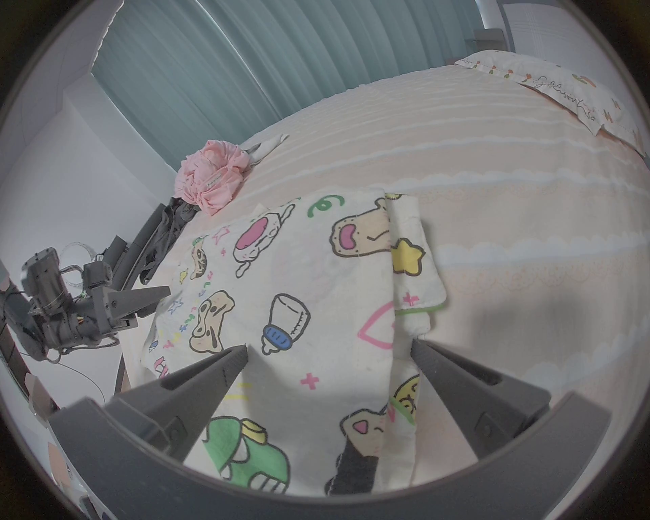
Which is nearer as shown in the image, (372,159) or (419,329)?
(419,329)

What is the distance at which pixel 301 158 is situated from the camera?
0.296 meters

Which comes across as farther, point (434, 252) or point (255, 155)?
point (255, 155)

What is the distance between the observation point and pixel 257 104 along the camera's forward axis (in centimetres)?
106.8

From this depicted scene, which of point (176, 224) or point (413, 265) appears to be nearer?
point (413, 265)

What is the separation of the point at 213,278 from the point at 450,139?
0.290 meters

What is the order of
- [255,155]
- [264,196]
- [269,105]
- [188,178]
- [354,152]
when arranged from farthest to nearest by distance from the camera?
[269,105] > [255,155] > [188,178] > [264,196] > [354,152]

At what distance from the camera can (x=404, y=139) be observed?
18.9 centimetres

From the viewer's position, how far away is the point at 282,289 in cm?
9.0

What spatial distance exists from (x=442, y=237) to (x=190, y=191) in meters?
0.539

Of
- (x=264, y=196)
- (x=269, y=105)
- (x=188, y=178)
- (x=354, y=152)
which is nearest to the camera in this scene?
(x=354, y=152)

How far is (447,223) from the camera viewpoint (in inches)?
4.29

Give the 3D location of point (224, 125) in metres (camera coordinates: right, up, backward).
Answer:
(-0.920, 1.250, -1.232)

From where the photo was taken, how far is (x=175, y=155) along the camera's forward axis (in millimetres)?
1518

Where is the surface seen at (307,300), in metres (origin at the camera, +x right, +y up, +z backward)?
(-0.008, -0.019, -0.082)

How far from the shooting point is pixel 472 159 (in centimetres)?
12.5

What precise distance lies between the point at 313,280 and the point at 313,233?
0.027 meters

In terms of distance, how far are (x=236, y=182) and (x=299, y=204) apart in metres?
0.358

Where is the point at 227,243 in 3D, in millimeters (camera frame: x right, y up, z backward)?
(-78, 13, -130)

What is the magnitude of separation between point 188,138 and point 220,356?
2321 mm

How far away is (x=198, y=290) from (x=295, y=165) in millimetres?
257

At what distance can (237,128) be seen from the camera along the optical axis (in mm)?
1269

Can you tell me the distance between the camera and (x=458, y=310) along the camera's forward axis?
81 mm
